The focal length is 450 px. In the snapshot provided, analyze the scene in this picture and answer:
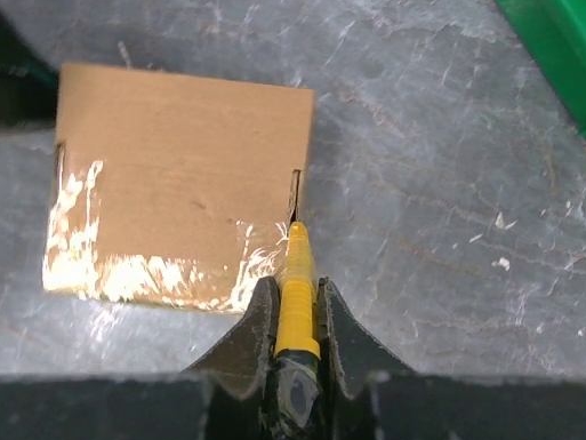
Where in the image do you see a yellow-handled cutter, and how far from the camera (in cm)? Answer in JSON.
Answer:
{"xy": [298, 268], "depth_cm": 13.7}

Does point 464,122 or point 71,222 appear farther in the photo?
point 464,122

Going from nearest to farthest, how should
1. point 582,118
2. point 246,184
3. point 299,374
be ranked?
point 299,374 < point 246,184 < point 582,118

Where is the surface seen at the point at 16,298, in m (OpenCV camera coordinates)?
(-0.161, 0.046, 0.262)

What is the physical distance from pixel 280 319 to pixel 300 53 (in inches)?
7.55

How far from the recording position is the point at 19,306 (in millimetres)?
262

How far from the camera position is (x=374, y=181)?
0.848ft

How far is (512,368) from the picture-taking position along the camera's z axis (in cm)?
26.0

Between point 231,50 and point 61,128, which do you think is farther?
point 231,50

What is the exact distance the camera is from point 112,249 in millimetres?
199

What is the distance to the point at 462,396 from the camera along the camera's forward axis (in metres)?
0.033

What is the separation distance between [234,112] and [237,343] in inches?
5.00

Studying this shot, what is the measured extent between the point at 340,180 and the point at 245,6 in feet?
0.368

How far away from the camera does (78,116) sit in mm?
198

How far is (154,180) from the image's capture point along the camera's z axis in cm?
19.7

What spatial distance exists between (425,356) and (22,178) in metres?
0.257

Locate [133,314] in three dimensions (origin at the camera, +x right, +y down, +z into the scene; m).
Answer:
(-0.093, 0.056, 0.261)

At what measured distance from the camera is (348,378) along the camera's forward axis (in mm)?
71
